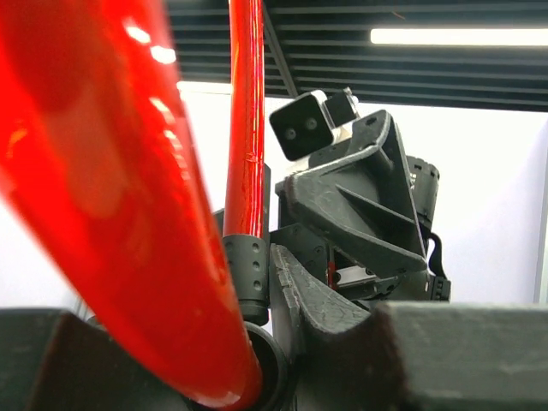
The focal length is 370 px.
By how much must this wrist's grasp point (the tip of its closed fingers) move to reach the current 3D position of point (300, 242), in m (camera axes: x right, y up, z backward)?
(0.030, -0.003, -0.072)

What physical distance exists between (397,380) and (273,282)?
7.8 cm

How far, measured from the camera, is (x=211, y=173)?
0.969m

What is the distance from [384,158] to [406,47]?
2545mm

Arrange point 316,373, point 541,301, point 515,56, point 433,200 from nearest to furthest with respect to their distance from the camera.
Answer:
point 316,373 → point 433,200 → point 541,301 → point 515,56

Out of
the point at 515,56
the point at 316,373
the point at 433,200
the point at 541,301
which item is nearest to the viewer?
the point at 316,373

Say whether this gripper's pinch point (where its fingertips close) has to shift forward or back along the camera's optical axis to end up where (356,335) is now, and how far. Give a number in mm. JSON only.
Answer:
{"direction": "back", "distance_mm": 106}

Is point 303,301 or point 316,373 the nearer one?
point 316,373

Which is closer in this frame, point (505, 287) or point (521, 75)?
point (505, 287)

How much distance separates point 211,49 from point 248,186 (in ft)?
9.724

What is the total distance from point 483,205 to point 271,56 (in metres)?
2.214

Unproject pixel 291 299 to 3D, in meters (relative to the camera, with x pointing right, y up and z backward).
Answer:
(0.004, -0.023, -0.090)

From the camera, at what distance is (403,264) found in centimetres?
16.8

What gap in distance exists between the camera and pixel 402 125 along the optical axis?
882 mm

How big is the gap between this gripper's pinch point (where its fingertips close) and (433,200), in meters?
0.205

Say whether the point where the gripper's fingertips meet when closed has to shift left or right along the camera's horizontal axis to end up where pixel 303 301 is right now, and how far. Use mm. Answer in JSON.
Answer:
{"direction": "right", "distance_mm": 22}

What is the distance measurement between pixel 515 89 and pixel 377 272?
2940mm

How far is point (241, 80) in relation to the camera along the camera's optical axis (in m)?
0.133

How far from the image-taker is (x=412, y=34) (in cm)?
224.9

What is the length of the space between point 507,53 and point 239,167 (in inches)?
107.27

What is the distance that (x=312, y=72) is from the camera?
285.5cm

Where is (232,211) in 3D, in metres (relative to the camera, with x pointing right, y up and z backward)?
(-0.014, -0.002, -0.119)

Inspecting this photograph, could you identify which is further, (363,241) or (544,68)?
(544,68)

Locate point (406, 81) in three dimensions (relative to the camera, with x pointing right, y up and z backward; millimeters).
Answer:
(940, 886, -2718)

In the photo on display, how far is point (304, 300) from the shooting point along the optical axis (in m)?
0.089

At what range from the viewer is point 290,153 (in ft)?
0.928

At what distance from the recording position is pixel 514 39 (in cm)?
211.1
